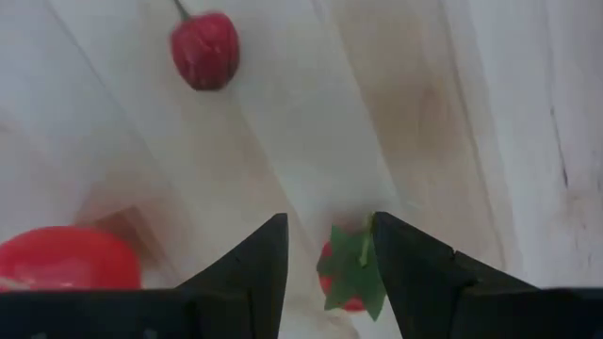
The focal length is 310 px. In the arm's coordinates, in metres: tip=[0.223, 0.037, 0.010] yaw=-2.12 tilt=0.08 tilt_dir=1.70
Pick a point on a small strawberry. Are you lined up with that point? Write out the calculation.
Small strawberry: pixel (350, 273)
Going straight down, the gripper lands at: (330, 191)
Offset right in the image ≈ 0.008 m
Offset up in the image ≈ -0.022 m
Image right, in the arm's axes = (cos(yaw), sin(yaw)) = (cos(-2.12), sin(-2.12)) = (-0.522, -0.853)
Image up, in the arm's axes = (-sin(yaw), cos(yaw)) = (0.853, -0.522)
Move = offset right × image right + offset up × image up = 0.008 × (-0.522, -0.853) + (-0.022) × (0.853, -0.522) = (-0.023, 0.005) m
Goal = tip + move = (0.223, 0.037) + (-0.023, 0.005) = (0.200, 0.042) m
Distance to move = √((-0.023)² + 0.005²) = 0.024 m
Lined up (within 0.02 m)? 0.024 ≥ 0.02, so no
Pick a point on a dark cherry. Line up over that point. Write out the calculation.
Dark cherry: pixel (203, 50)
Going straight down, the gripper lands at: (330, 191)
Offset right in the image ≈ -0.042 m
Offset up in the image ≈ 0.057 m
Image right, in the arm's axes = (cos(yaw), sin(yaw)) = (cos(-2.12), sin(-2.12)) = (-0.522, -0.853)
Image up, in the arm's axes = (-sin(yaw), cos(yaw)) = (0.853, -0.522)
Move = offset right × image right + offset up × image up = -0.042 × (-0.522, -0.853) + 0.057 × (0.853, -0.522) = (0.071, 0.006) m
Goal = tip + move = (0.223, 0.037) + (0.071, 0.006) = (0.294, 0.043) m
Distance to move = √(0.071² + 0.006²) = 0.071 m
Lined up before the move (within 0.02 m)? 0.071 ≥ 0.02, so no
